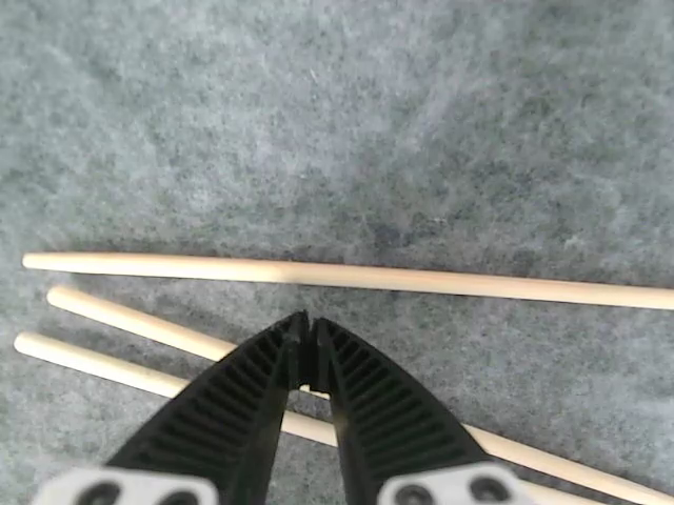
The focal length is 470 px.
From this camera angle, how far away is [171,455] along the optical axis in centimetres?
7.7

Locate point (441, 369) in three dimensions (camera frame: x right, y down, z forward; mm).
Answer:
(26, 33, 133)

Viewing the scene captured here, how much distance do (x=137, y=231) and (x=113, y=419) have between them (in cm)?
5.4

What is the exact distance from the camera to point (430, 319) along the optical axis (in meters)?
0.129

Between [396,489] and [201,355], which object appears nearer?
[396,489]

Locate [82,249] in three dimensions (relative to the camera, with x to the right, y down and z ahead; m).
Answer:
(-0.068, -0.001, 0.122)

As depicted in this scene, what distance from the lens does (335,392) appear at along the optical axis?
0.101 meters

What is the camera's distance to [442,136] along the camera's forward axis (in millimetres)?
119

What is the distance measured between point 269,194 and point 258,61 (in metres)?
0.032

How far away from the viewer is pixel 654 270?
129mm

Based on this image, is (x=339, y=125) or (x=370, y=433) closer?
(x=370, y=433)

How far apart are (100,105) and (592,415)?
0.156m

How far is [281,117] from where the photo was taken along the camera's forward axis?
4.65 inches

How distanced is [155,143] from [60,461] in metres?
0.094

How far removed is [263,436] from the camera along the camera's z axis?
88 millimetres

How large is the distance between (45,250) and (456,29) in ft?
0.382

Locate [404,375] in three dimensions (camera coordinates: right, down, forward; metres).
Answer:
(0.012, 0.026, 0.100)

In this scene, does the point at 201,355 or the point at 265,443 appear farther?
the point at 201,355

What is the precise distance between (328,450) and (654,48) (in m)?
0.136

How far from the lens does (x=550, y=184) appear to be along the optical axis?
0.123 m

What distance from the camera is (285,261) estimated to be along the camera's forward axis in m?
0.124
